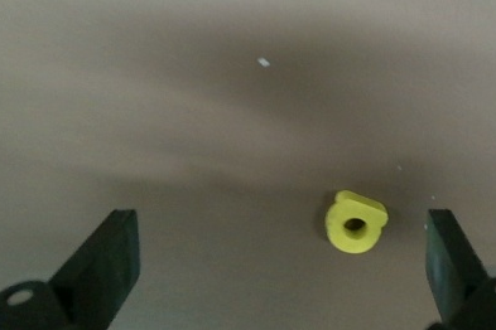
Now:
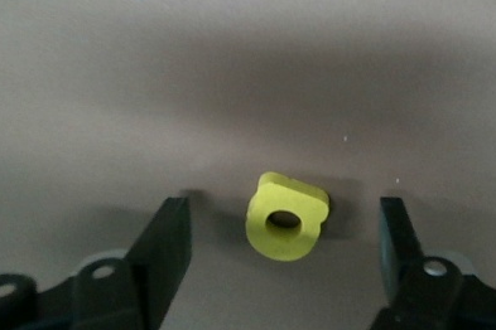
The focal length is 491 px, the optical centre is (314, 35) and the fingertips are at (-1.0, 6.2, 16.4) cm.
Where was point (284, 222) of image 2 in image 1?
[354, 226]
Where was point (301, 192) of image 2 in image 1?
[368, 205]
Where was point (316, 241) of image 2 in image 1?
[377, 239]
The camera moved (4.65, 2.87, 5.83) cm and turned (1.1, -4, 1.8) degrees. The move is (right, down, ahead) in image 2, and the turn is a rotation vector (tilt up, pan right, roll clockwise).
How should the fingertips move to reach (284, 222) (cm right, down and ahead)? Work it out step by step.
In image 1: (354, 226)
Lens distortion: small
With the camera's turn undone = (354, 226) rotated by (-1.1, 4, -1.8) degrees = (395, 237)
Disparity in x = 395 - 284 = 111 px
Pixels from centre = 395 - 314 = 81 px
Depth = (focal length · move right - pixels from centre · move ahead) / disparity = (491 · 4.65 - 81 · 5.83) / 111 = (2283.15 - 472.23) / 111 = 1810.92 / 111 = 16.3 cm
Right of the camera = (x - centre x) · depth / focal length = (284 - 314) · 16.3 / 491 = -1.0 cm
Down from the camera = (y - centre y) · depth / focal length = (222 - 35) · 16.3 / 491 = 6.2 cm
From the fingertips = (right, down, depth) - fingertips = (-1.0, 6.2, 16.3) - (-1.0, 6.2, 16.4) = (0.0, 0.0, -0.1) cm
Between the fingers? yes
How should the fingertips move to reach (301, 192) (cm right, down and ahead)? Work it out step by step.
In image 1: (368, 205)
Lens distortion: small
With the camera's turn undone = (368, 205) rotated by (-1.1, 4, -1.8) degrees = (409, 215)
Disparity in x = 409 - 301 = 108 px
Pixels from centre = 409 - 314 = 95 px
Depth = (focal length · move right - pixels from centre · move ahead) / disparity = (491 · 4.65 - 95 · 5.83) / 108 = (2283.15 - 553.85) / 108 = 1729.3 / 108 = 16.0 cm
Right of the camera = (x - centre x) · depth / focal length = (301 - 314) · 16.0 / 491 = -0.4 cm
Down from the camera = (y - centre y) · depth / focal length = (192 - 35) · 16.0 / 491 = 5.1 cm
From the fingertips = (right, down, depth) - fingertips = (-0.4, 5.1, 16.0) - (-1.0, 6.2, 16.4) = (0.6, -1.1, -0.4) cm
Between the fingers? maybe
